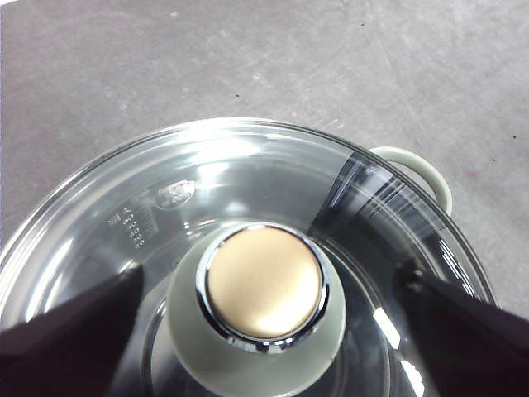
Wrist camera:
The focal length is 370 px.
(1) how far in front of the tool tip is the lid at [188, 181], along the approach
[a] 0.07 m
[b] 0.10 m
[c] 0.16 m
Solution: b
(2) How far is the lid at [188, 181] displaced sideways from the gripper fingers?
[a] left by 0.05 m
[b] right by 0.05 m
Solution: a
